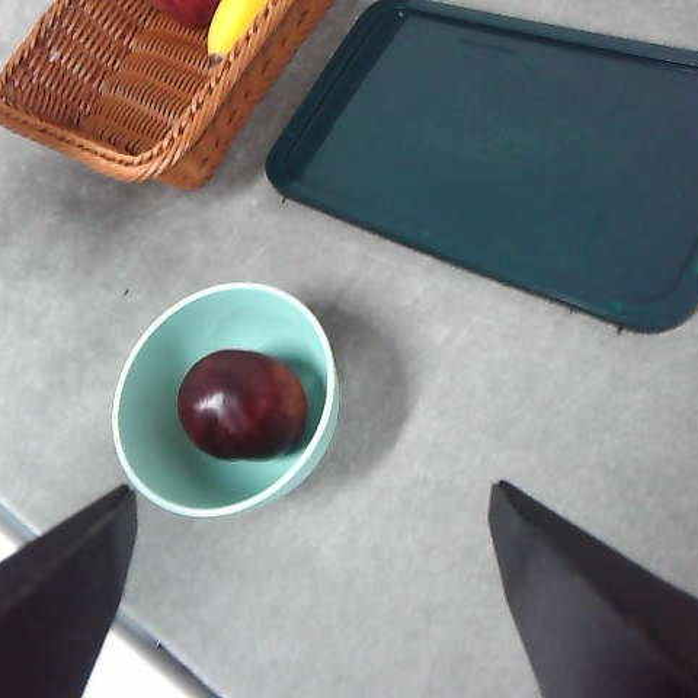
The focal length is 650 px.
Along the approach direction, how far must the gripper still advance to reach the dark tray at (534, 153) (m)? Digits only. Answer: 0.279
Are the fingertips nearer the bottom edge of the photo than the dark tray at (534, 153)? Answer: yes
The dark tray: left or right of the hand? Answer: right
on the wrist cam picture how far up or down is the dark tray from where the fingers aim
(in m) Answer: up by 0.040
